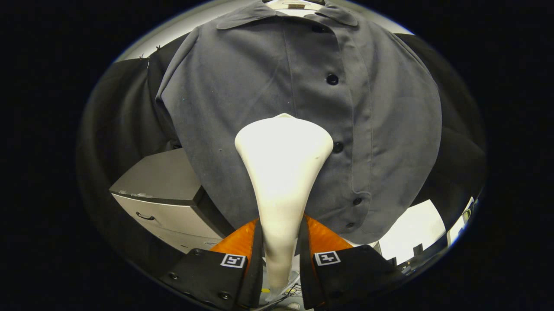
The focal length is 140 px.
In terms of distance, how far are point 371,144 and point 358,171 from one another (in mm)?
50

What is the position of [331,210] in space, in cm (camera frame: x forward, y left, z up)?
(21.7, -8.7, -9.5)

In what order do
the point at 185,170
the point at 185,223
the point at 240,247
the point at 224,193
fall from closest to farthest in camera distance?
the point at 240,247 < the point at 224,193 < the point at 185,223 < the point at 185,170

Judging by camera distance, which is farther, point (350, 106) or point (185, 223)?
point (185, 223)

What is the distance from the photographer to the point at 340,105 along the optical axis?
0.149 metres

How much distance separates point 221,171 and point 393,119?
250 mm

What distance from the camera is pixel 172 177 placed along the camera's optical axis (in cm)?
27.0

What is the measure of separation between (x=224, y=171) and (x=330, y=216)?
0.644ft

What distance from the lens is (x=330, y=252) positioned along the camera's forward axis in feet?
0.213

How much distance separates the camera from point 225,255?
0.201ft

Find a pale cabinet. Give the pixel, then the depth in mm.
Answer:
(164, 203), 205 mm

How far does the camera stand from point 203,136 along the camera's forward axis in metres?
0.159

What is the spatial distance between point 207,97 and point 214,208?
228mm

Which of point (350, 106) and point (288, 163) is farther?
point (350, 106)

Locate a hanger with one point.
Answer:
(296, 4)

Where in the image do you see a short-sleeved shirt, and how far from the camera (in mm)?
[259,86], 149 mm

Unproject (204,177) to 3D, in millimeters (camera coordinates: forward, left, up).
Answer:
(166, 100, -25)

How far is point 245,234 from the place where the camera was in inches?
3.98

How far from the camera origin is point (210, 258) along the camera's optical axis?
5.5 cm

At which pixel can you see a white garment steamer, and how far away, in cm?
(283,172), 12.6 cm

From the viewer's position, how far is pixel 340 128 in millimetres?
164
